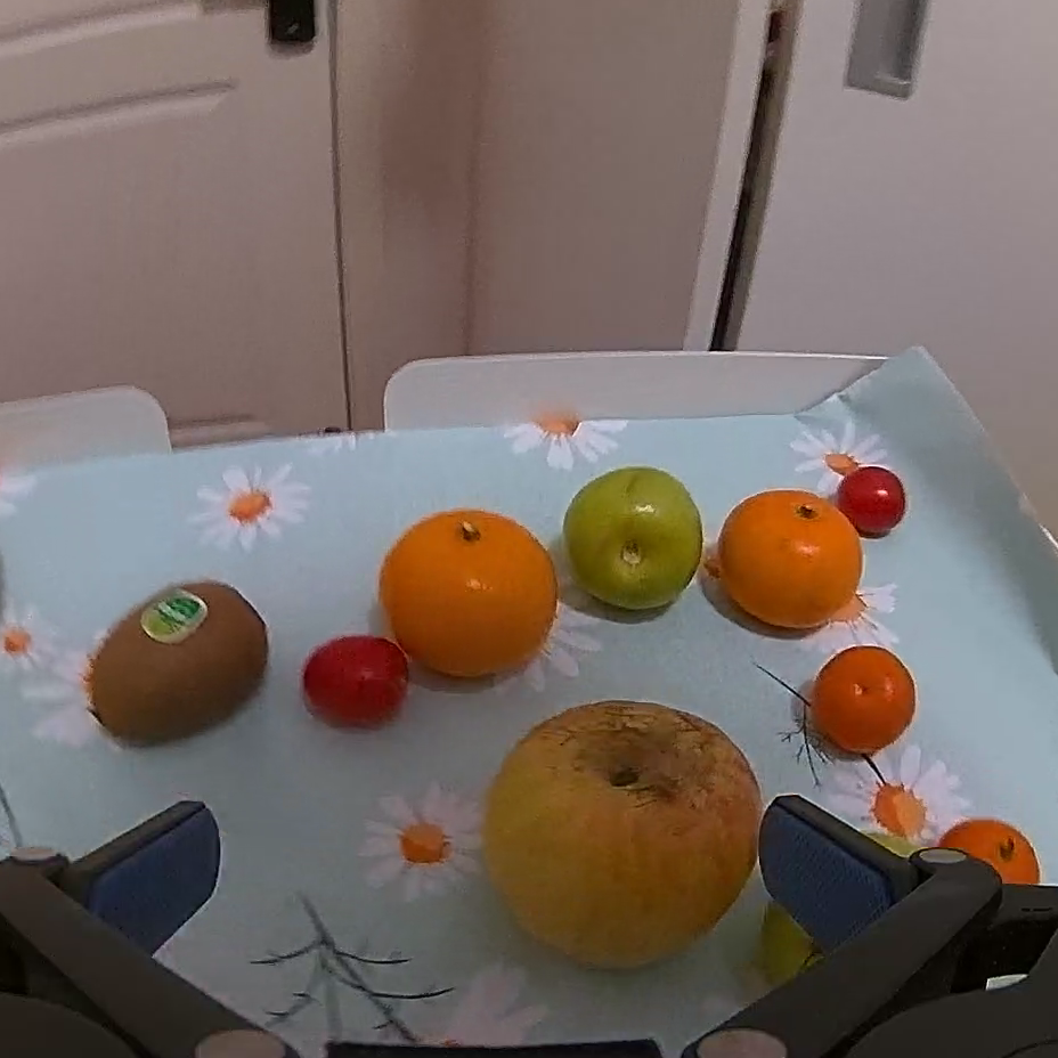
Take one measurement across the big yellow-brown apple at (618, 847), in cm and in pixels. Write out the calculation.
True size ≈ 7.1 cm
Endpoints: (605, 968), (634, 701)
Size in the image = sqrt((634 - 605)^2 + (968 - 701)^2) = 269 px
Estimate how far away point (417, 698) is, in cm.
29.5
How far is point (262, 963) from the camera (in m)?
0.22
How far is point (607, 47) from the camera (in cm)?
51.9
